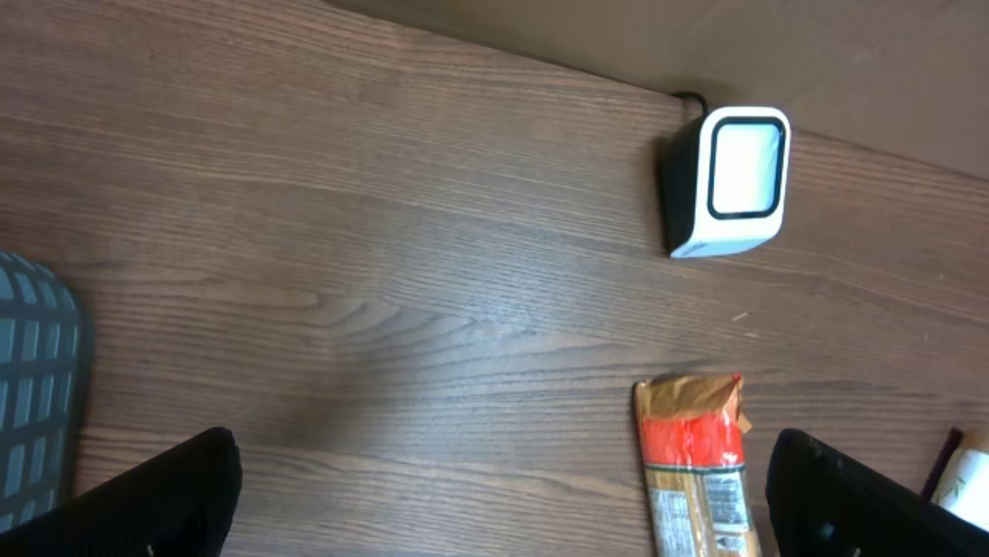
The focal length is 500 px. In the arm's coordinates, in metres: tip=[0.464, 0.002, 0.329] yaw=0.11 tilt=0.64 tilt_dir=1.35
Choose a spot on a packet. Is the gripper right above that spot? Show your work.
Packet: pixel (691, 420)
Spot straight below the gripper: (399, 378)
Offset right in the picture ≈ 0.249 m
Offset up in the picture ≈ -0.034 m
Picture right, in the arm's axes = (cos(yaw), sin(yaw)) = (cos(0.11), sin(0.11)) = (0.994, 0.110)
Picture up, in the arm's axes = (-sin(yaw), cos(yaw)) = (-0.110, 0.994)
Move = offset right · picture right + offset up · picture up = 0.249 · (0.994, 0.110) + (-0.034) · (-0.110, 0.994) = (0.251, -0.006) m
Target = tip + move = (0.464, 0.002) + (0.251, -0.006) = (0.715, -0.004) m
Distance to move = √(0.251² + (-0.006)²) = 0.251 m
Lined up (within 0.02 m)? 0.251 ≥ 0.02, so no
